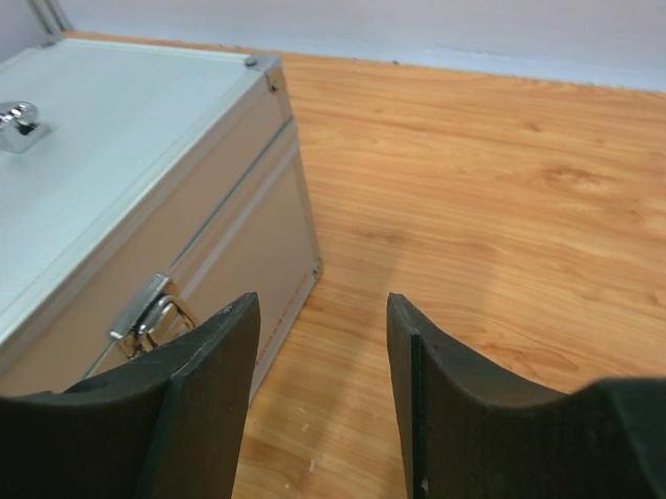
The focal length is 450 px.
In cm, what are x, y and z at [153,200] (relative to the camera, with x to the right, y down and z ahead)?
(-6.3, -1.7, 15.8)

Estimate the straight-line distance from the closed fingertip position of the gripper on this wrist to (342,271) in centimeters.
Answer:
17.6

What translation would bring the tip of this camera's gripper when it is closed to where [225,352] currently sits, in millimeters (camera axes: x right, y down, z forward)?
(-21, 6, -44)

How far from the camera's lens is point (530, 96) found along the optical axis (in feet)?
1.463

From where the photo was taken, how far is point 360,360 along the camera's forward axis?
0.277m

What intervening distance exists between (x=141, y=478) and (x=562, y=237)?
327 mm

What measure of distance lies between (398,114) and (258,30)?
26.5cm

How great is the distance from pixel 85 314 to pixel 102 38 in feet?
2.296

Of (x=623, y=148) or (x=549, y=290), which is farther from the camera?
(x=623, y=148)

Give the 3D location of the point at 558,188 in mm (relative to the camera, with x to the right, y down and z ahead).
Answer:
(182, -49, 356)

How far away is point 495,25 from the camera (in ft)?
1.537

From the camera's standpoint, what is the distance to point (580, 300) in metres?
0.286

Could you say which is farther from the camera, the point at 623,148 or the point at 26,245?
the point at 623,148

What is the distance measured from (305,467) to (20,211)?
18.1 centimetres

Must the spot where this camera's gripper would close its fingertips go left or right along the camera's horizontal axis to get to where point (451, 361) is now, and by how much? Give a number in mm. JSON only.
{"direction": "right", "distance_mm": 27}

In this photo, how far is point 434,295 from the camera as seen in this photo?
0.302 metres

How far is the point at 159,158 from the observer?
0.547 feet

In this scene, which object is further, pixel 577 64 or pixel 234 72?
pixel 577 64

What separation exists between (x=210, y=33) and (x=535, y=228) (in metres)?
0.521

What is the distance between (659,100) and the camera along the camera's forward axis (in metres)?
0.418

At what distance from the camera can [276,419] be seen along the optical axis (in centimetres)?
25.8

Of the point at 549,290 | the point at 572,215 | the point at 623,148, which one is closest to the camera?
the point at 549,290

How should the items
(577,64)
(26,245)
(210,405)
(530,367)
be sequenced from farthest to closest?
1. (577,64)
2. (530,367)
3. (26,245)
4. (210,405)

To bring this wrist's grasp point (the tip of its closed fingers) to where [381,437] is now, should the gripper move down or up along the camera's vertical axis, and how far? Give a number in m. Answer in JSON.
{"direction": "down", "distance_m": 0.084}

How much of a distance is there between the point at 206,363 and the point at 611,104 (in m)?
0.471

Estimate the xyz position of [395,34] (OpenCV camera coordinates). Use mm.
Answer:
(74, -252, 521)

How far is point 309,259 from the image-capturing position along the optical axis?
297 millimetres
